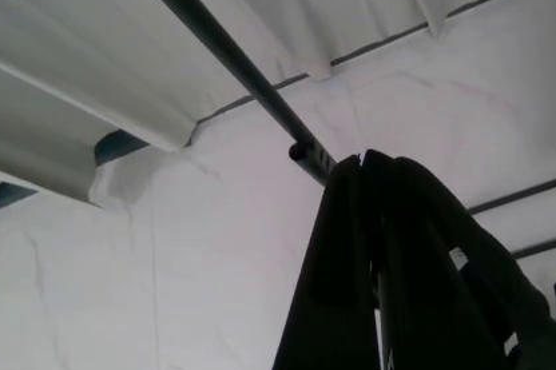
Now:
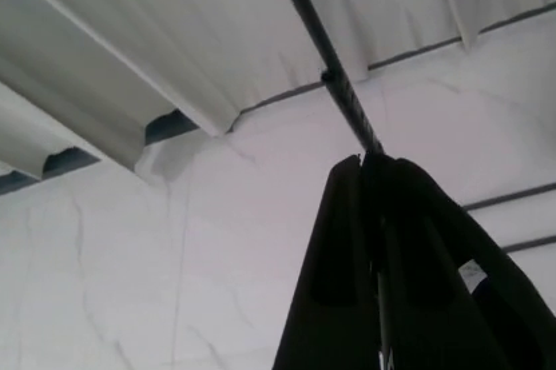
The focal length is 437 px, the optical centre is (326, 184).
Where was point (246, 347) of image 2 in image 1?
out of view
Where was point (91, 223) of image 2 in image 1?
[49, 258]
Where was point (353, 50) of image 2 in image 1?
[312, 46]
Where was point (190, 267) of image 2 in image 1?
[164, 301]
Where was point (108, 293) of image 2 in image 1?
[80, 334]
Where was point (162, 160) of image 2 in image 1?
[118, 182]
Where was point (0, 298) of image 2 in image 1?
out of view
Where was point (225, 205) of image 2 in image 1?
[193, 228]
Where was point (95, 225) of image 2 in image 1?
[54, 259]
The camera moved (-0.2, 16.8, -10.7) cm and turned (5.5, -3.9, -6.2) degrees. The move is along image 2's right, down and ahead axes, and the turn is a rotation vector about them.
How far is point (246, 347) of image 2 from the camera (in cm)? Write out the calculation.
In image 1: out of view, so can't triangulate
Estimated depth ≈ 128.1 cm
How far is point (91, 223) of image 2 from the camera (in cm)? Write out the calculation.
In image 1: (49, 258)
Lens distortion: small
Without the rotation = (49, 258) rotated by (-5.5, 3.9, 6.2) degrees = (76, 270)
Disparity in y = 270 - 223 = 47 px
Pixels from centre = 270 - 184 = 86 px
Depth = (focal length · move down - pixels from centre · move ahead) / disparity = (437 · 16.8 - 86 · (-10.7)) / 47 = (7341.6 - (-920.2)) / 47 = 8261.8 / 47 = 175.8 cm
